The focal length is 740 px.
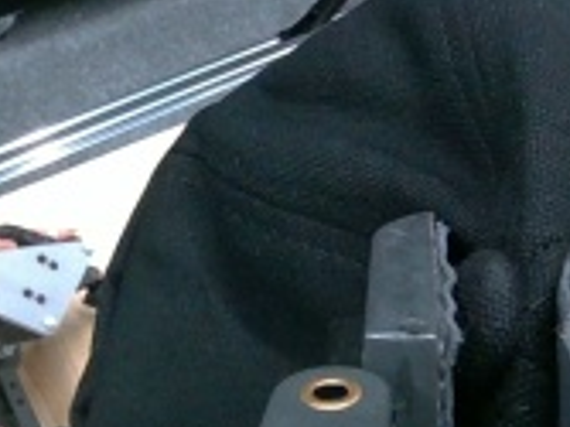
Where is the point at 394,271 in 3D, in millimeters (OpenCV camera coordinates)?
(14, 7, 92)

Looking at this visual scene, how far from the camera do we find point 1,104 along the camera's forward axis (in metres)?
1.533

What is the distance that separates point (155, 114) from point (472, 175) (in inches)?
56.41

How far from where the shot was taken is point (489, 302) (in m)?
0.090

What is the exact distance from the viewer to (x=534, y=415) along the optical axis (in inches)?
3.42

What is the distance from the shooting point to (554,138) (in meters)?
0.100

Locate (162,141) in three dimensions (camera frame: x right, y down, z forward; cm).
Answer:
(-9.7, -5.9, 64.1)

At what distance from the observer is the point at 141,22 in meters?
1.694

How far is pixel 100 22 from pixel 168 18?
0.141 meters

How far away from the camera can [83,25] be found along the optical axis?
1.686 m

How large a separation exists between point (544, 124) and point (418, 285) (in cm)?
3.3

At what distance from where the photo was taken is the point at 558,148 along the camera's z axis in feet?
0.324

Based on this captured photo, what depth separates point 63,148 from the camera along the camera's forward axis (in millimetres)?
1458

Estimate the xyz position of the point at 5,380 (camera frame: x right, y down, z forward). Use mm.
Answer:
(-149, 92, 436)

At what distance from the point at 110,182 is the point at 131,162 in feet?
0.083

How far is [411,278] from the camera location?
0.089 metres
